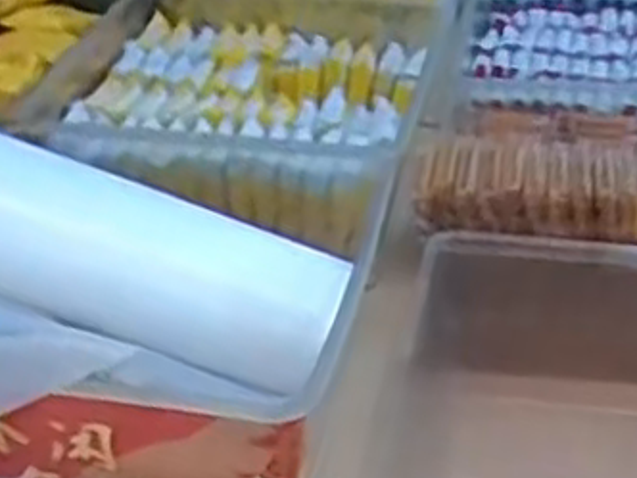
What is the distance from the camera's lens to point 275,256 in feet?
2.359

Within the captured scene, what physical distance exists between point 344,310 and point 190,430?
16.8 cm

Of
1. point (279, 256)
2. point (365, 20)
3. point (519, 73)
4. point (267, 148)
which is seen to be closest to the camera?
point (279, 256)

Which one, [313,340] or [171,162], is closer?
[313,340]

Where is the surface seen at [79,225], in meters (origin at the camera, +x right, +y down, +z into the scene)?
(-0.138, -0.007, 0.690)

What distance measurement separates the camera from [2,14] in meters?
1.078

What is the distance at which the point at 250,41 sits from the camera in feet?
3.440

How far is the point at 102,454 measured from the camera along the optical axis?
2.143 feet

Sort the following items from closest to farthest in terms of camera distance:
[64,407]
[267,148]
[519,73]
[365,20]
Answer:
[64,407]
[267,148]
[365,20]
[519,73]

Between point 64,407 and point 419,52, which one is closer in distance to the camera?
point 64,407

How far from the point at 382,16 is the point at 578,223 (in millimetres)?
285

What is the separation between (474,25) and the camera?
132.0 cm

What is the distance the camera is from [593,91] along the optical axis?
3.833 feet

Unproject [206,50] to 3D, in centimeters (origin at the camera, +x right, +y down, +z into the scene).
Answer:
(-9.7, -16.3, 104.0)

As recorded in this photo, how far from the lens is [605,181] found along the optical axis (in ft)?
3.000

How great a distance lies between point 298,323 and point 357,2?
1.401 ft

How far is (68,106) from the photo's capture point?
0.956 metres

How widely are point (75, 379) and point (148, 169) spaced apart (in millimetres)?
304

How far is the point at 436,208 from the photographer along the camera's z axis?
35.43 inches

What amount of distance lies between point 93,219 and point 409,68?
0.461 meters

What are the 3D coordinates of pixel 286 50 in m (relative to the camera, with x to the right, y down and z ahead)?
(-0.028, -0.171, 1.085)

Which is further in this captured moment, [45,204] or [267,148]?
[267,148]
